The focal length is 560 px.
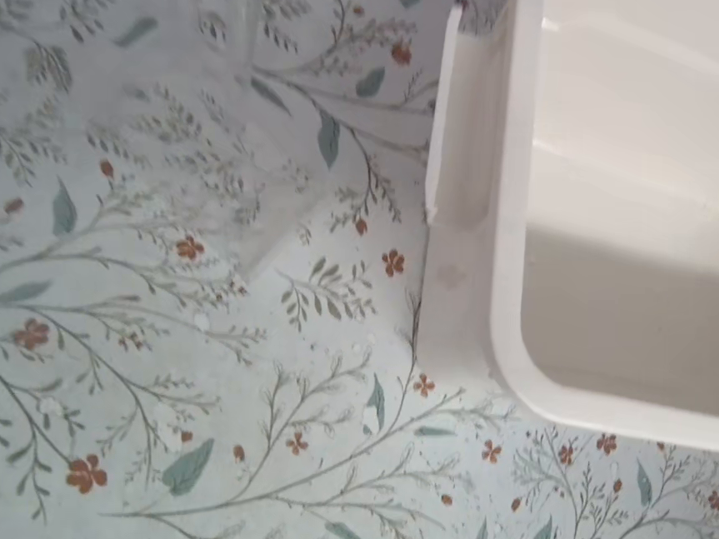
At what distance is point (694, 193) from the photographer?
1.453 feet

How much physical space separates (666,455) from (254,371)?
30.6cm

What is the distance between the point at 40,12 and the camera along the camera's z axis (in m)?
0.369

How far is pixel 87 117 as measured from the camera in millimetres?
360

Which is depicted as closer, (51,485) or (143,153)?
(51,485)

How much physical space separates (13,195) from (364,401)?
22.6 centimetres

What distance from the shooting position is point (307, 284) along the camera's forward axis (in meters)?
0.365

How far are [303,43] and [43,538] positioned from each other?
1.038 feet

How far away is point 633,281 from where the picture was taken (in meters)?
0.420

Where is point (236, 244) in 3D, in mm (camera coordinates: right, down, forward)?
(-74, -14, 361)

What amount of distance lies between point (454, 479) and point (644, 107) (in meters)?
0.275

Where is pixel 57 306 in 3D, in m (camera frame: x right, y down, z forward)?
(-0.162, 0.020, 0.333)

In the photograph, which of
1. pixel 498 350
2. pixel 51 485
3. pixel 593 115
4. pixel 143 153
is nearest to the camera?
pixel 498 350

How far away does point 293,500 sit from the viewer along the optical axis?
0.335 m

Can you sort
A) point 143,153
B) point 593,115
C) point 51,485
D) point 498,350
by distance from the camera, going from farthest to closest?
point 593,115 > point 143,153 > point 51,485 > point 498,350

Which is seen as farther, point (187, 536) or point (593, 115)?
point (593, 115)

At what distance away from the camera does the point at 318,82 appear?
0.399 metres

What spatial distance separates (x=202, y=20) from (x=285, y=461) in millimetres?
272

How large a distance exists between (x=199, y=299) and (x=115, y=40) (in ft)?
0.532

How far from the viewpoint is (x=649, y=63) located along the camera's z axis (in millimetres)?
336

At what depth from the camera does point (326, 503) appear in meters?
0.338

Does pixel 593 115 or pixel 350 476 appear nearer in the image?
pixel 350 476

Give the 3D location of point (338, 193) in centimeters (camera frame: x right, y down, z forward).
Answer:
(-1.2, -4.7, 38.3)
